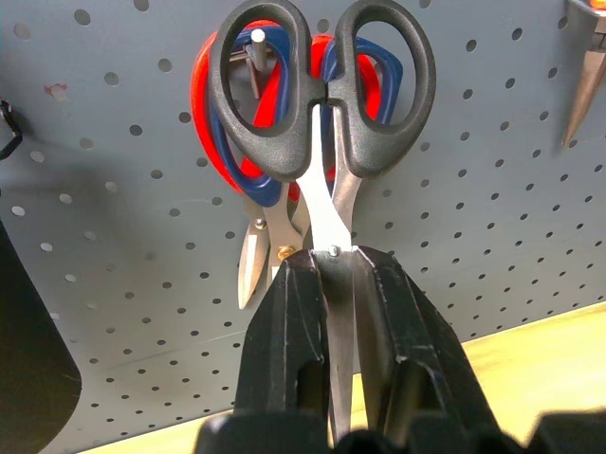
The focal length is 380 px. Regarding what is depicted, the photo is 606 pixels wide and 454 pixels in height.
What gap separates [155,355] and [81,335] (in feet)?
0.177

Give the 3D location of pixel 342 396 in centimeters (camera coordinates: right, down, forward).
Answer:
(1.1, 4.9, 10.7)

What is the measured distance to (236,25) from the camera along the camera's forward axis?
104 millimetres

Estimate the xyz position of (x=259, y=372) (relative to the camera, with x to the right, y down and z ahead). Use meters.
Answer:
(-0.007, 0.025, 0.063)

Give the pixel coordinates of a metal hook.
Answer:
(255, 43)

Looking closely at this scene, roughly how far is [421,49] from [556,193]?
216mm

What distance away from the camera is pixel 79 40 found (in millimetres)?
160

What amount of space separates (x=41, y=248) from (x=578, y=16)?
1.043ft

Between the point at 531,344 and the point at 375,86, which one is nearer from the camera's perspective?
the point at 375,86

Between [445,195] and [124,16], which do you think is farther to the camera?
[445,195]

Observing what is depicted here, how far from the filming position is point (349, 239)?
10.2cm

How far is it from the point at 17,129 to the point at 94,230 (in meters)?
0.064

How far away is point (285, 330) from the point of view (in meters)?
0.069

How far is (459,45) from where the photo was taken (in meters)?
0.191

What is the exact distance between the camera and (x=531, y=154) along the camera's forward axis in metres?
0.239

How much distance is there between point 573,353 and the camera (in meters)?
0.308

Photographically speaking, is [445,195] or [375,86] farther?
[445,195]

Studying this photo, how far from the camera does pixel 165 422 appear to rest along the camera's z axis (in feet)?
1.083
